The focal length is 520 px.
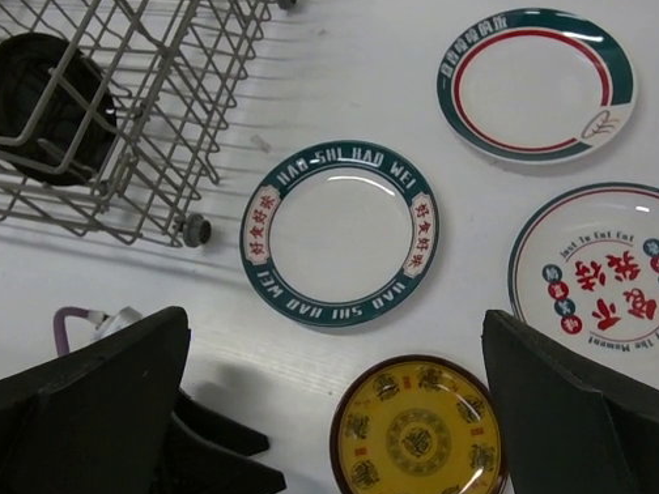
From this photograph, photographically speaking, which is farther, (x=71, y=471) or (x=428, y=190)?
(x=428, y=190)

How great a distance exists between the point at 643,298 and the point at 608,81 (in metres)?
0.231

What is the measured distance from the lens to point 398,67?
0.587 meters

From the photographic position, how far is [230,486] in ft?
1.193

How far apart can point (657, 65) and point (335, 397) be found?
475 mm

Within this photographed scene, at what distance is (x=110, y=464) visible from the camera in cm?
10.4

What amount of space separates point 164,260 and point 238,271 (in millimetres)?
87

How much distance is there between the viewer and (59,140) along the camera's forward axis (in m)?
0.525

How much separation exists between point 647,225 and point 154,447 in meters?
0.477

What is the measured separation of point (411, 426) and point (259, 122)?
0.371 m

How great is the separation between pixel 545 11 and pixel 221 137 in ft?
1.275

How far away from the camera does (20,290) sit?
0.581m

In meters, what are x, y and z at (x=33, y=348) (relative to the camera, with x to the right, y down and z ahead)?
(-0.313, 0.107, 0.552)

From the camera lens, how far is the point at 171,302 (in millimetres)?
537

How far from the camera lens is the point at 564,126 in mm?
513

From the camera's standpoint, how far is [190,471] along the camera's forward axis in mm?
354

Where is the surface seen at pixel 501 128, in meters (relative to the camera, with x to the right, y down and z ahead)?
(0.178, -0.123, 0.525)

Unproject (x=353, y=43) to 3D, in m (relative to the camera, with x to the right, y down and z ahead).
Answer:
(0.029, -0.242, 0.613)

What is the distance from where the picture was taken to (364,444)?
0.443m

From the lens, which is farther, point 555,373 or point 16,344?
point 16,344

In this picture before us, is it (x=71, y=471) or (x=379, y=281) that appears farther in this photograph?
(x=379, y=281)

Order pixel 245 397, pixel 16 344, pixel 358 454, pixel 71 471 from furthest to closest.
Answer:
pixel 16 344
pixel 245 397
pixel 358 454
pixel 71 471

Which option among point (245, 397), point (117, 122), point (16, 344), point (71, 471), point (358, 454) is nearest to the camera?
point (71, 471)
